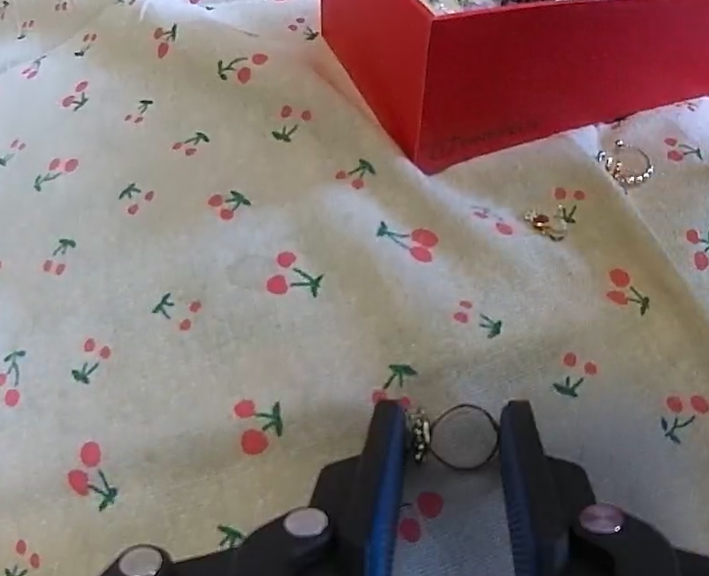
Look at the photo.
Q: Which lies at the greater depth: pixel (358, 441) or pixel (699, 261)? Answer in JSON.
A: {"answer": "pixel (699, 261)"}
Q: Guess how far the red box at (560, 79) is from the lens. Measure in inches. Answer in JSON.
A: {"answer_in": 6.0}
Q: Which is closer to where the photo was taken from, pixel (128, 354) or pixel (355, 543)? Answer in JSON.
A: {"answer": "pixel (355, 543)"}
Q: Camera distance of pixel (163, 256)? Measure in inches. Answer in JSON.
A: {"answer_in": 6.0}
